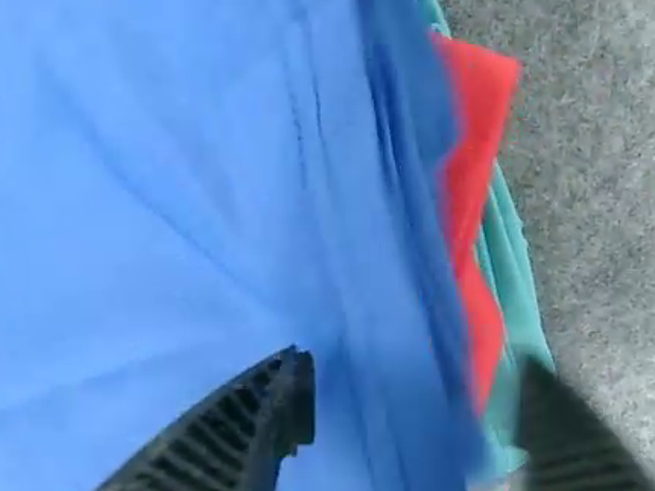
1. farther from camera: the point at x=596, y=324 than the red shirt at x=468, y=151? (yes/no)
Yes.
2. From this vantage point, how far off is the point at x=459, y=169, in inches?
6.4 in.
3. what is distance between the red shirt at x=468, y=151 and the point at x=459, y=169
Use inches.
0.2 in.
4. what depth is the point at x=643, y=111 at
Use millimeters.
208 mm.
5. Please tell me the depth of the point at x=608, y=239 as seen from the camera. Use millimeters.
216 mm.
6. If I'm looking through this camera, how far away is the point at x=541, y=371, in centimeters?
12.4 cm.
